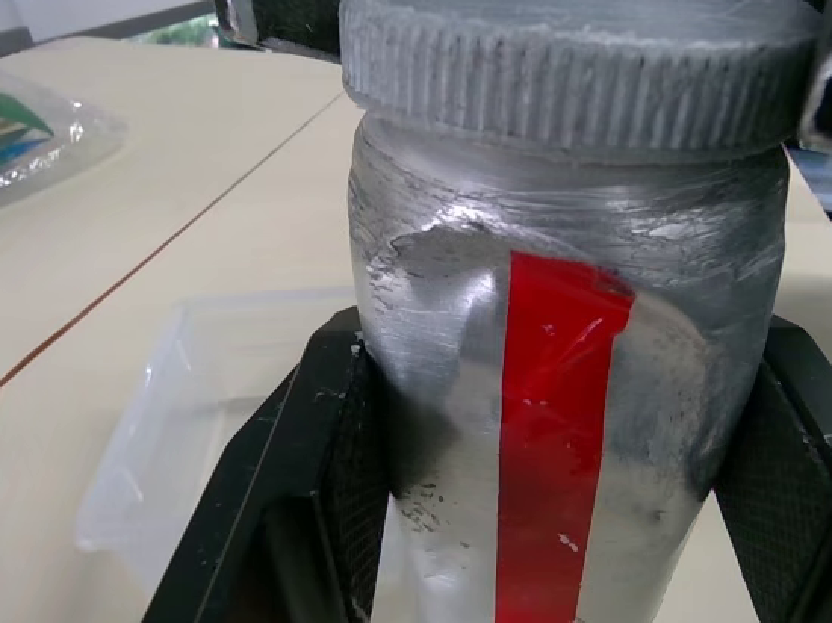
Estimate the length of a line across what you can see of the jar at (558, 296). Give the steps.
Actual size ≈ 4.6 cm
Edge pixels: (357, 296), (773, 296)
Size in the image = 773 - 357 = 416 px
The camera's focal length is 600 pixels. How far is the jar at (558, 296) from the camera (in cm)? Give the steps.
Distance from the camera = focal length × actual size / size in the image = 600 × 4.6 / 416 = 6.6 cm
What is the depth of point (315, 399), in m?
0.067
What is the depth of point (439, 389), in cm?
6.6
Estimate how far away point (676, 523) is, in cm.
7.5
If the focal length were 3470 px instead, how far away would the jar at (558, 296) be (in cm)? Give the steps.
Distance from the camera = focal length × actual size / size in the image = 3470 × 4.6 / 416 = 38.4 cm
